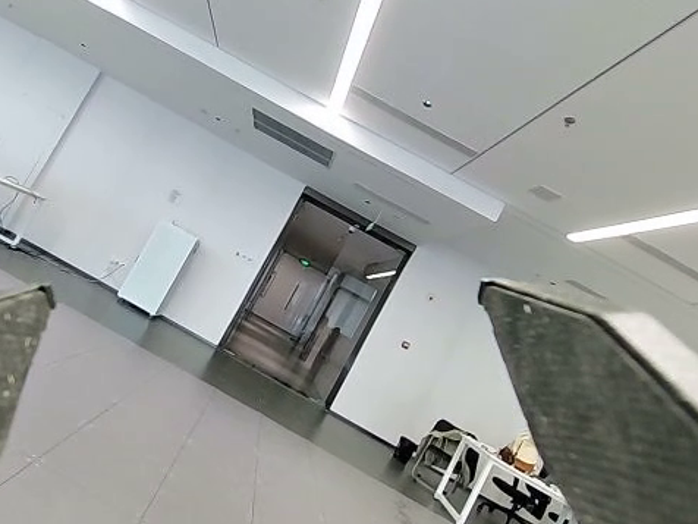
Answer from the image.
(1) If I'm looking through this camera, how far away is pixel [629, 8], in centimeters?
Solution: 205.5 centimeters
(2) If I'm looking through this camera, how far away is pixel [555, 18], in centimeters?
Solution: 224.3 centimeters
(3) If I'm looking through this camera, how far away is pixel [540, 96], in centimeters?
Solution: 271.3 centimeters
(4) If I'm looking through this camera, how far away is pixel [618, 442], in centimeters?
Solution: 6.3 centimeters
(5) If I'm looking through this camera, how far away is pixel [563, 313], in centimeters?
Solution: 7.2 centimeters
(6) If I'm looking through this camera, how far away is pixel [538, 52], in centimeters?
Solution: 244.5 centimeters
